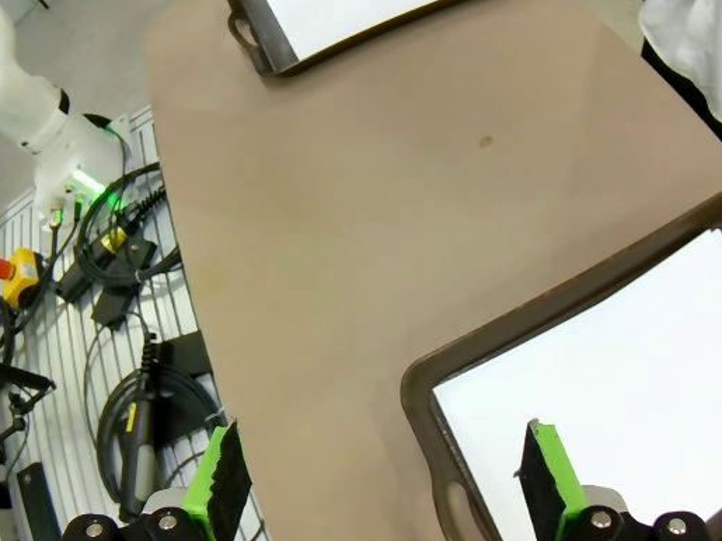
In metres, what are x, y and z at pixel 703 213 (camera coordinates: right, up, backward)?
(0.322, 0.055, -0.400)

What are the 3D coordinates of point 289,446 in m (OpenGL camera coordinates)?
(-0.066, -0.161, -0.442)

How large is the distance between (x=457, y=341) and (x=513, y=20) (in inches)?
17.01

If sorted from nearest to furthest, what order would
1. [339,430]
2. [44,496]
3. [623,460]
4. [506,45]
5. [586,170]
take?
[623,460] → [339,430] → [586,170] → [506,45] → [44,496]

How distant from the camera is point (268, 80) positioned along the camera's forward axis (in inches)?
25.19

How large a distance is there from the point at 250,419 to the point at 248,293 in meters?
0.13

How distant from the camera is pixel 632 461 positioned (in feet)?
1.16

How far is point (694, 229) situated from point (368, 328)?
32.8cm

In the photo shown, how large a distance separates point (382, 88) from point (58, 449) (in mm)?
721

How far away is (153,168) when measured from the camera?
2.708ft

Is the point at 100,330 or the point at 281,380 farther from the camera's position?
the point at 100,330

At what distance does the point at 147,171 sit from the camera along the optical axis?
2.714ft

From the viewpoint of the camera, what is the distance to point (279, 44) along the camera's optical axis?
0.66m

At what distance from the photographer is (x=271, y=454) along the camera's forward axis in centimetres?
44.3

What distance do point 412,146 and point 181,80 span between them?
1.289 ft

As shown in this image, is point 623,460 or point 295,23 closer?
point 623,460

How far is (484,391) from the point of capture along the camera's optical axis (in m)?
0.41

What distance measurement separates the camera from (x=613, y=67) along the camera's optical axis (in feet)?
1.69

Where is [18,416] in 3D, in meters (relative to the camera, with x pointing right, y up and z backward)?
(-0.531, -0.222, -0.633)

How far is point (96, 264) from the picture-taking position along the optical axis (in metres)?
0.74

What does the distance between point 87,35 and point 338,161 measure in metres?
2.93

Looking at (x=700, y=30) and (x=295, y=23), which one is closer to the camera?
(x=700, y=30)

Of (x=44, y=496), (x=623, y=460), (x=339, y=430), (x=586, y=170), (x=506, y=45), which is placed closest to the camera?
(x=623, y=460)
